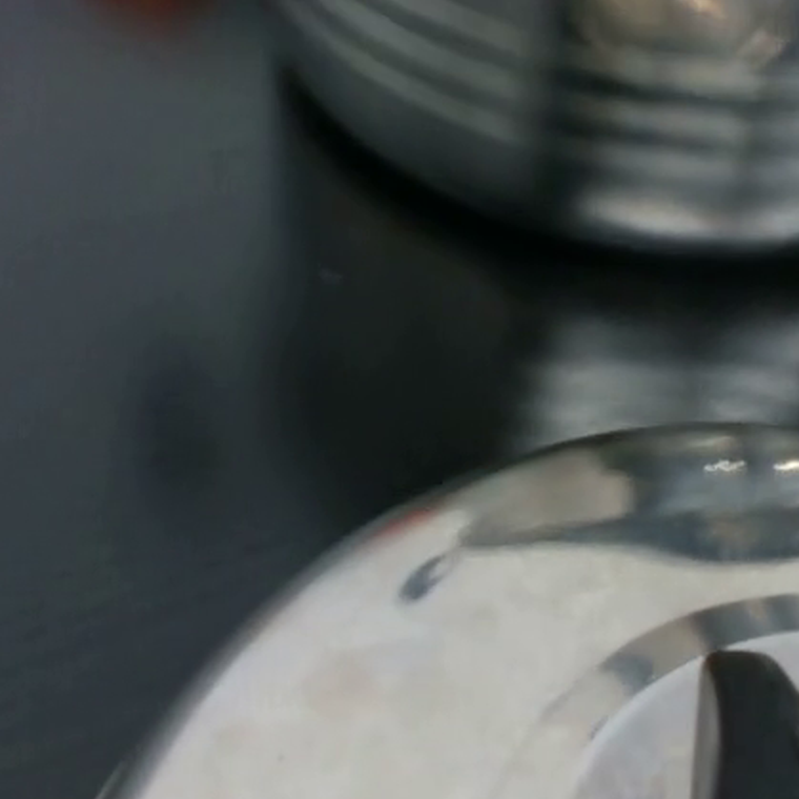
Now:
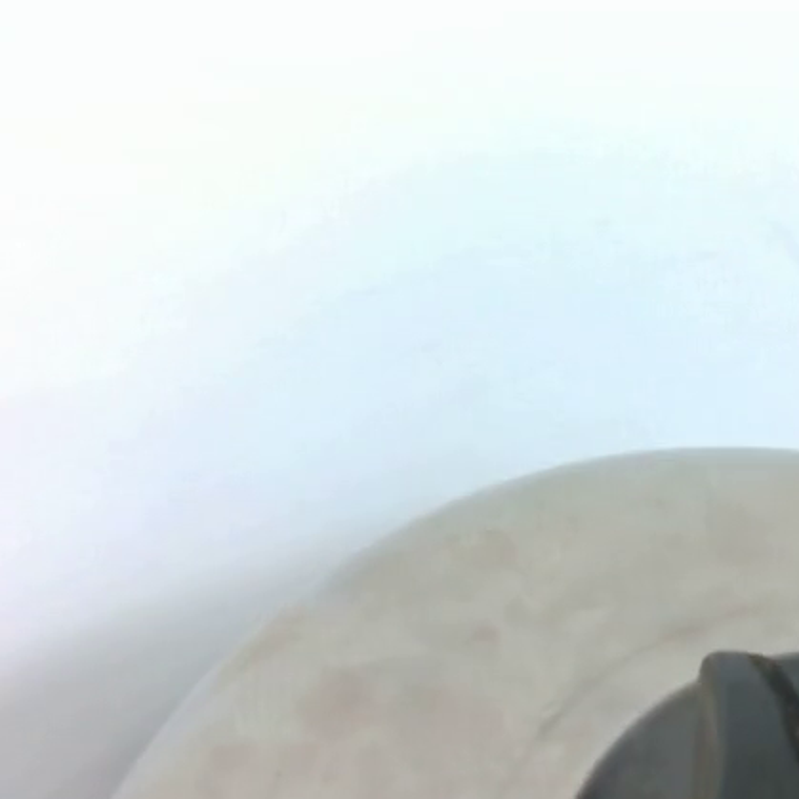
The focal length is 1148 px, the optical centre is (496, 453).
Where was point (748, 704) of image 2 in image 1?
on the gripper
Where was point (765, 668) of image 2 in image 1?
on the gripper
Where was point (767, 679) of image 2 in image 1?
on the gripper
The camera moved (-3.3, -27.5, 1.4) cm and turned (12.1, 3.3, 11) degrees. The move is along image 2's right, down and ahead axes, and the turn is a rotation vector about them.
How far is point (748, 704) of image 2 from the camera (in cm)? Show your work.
Same point in image 1: it moves with the camera, so can't triangulate
Depth by eye: about 9.7 cm
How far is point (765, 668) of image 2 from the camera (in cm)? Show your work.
Same point in image 1: it moves with the camera, so can't triangulate
Depth by eye: about 10.7 cm
